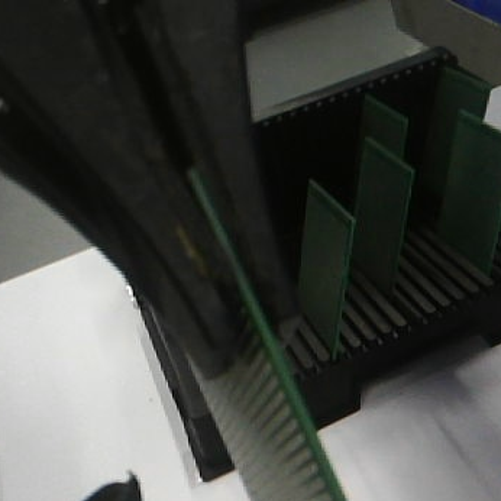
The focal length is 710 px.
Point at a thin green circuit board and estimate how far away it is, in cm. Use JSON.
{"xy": [484, 155], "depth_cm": 39.6}
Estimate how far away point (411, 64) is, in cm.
47.3
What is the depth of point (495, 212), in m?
0.397
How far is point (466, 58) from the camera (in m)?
0.721
